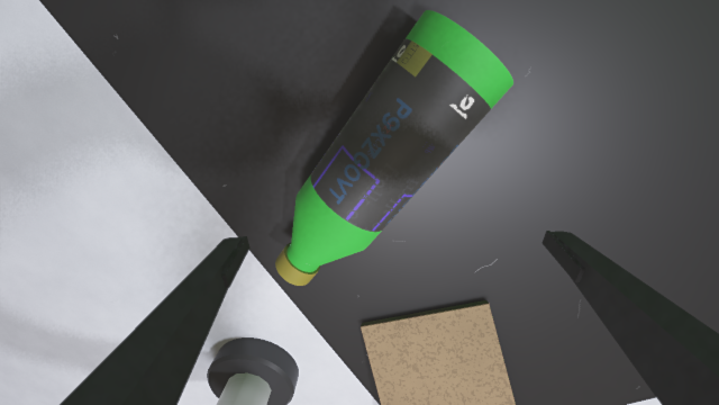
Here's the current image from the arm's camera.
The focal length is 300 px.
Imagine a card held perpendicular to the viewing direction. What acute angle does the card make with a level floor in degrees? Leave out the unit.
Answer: 25
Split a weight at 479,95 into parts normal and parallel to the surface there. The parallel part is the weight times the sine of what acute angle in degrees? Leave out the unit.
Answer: 27
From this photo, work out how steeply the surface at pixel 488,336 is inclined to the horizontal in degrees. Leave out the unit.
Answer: 22
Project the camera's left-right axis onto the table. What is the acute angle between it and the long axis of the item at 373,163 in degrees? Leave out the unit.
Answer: 54
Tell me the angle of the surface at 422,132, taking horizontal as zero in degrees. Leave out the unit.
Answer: 6
